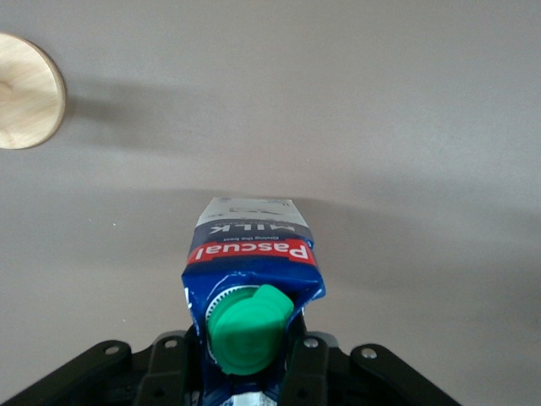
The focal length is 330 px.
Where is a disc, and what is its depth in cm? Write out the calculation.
Location: (26, 101)
Opposite edges: (33, 44), (33, 146)
Size in the image = 146 - 44 = 102 px
Physical size ≈ 11.1 cm
Distance = focal length · physical size / size in the image = 330 · 11.1 / 102 = 35.9 cm
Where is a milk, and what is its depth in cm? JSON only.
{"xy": [254, 253], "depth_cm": 14.7}
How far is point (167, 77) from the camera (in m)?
0.377
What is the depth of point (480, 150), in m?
0.402
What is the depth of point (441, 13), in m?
0.374
